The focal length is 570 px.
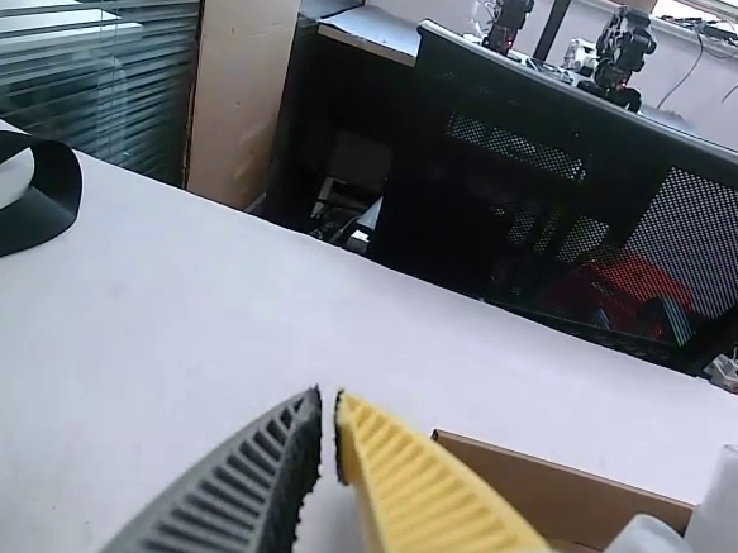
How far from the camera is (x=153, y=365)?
14.24 inches

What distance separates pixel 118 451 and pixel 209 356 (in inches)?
3.57

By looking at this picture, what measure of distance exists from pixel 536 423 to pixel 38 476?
33.6 centimetres

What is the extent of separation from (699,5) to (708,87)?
30.5 centimetres

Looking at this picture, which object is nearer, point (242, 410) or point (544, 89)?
point (242, 410)

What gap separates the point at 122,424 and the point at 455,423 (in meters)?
0.224

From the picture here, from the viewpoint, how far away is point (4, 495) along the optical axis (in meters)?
0.270

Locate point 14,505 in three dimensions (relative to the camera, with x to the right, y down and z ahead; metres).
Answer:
(-0.167, 0.108, 0.269)

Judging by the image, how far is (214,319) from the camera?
16.33 inches

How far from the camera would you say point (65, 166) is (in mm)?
486

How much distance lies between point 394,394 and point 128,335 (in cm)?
18.8

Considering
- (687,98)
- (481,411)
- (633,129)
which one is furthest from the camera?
(687,98)

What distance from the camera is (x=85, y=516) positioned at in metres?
0.276

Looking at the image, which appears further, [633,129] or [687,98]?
[687,98]

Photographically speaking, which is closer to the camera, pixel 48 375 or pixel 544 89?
pixel 48 375

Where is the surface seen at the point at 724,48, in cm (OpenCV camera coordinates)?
(132.9, -85.2, 216.7)

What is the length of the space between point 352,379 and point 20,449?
0.683ft

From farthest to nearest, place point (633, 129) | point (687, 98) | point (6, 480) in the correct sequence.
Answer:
point (687, 98), point (633, 129), point (6, 480)

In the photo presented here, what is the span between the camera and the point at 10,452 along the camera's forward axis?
0.287m

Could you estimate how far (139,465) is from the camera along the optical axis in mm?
306

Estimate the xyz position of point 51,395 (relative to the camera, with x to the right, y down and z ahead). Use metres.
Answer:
(-0.178, 0.067, 0.319)

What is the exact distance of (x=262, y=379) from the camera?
15.20 inches

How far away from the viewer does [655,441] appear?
478mm
